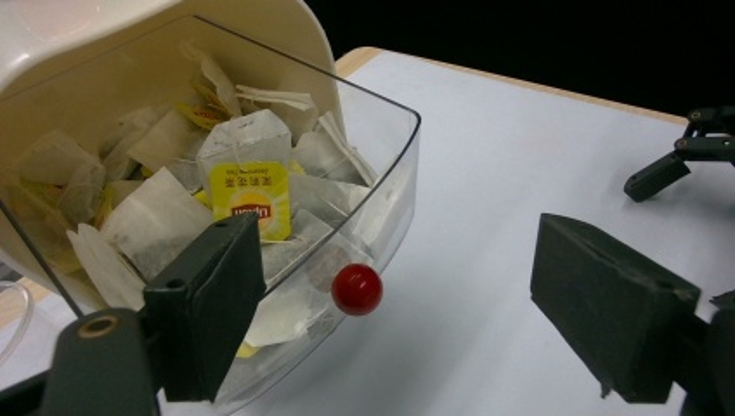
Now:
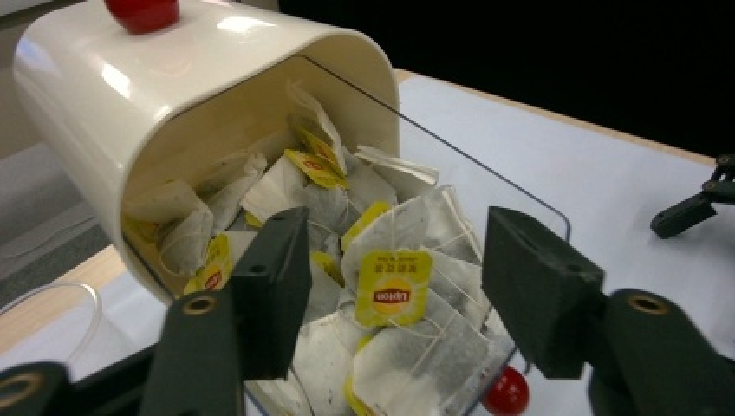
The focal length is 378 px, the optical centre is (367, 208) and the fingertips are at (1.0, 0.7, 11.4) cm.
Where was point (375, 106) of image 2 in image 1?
[292, 65]
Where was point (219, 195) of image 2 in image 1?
[114, 151]
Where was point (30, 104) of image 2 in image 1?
out of view
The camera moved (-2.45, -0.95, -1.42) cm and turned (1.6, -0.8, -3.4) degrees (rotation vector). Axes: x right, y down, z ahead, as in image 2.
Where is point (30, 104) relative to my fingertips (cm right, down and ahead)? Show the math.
Match in image 1: out of view, so can't triangulate
Estimated depth ~ 16.9 cm
Right of the camera ~ -15.3 cm
Down from the camera ~ -4.7 cm
Offset = (right, down, depth) - fingertips = (-15.3, -4.7, 16.9) - (1.0, 0.7, 11.4) = (-16.3, -5.4, 5.5) cm
Between the fingers? no
